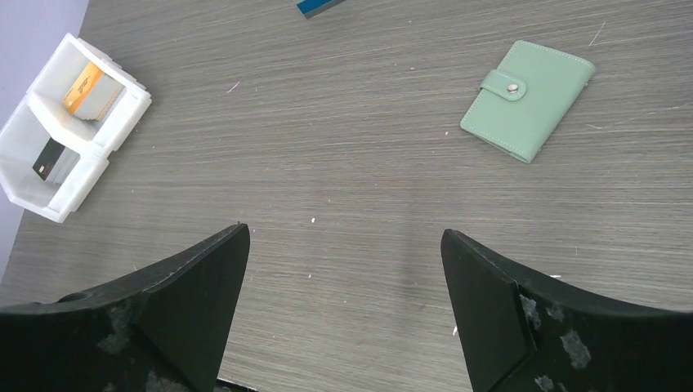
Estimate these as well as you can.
To fit around the closed card holder, the fingers should spread 8.1 cm.
The closed card holder lies at roughly 33.1 cm from the camera.
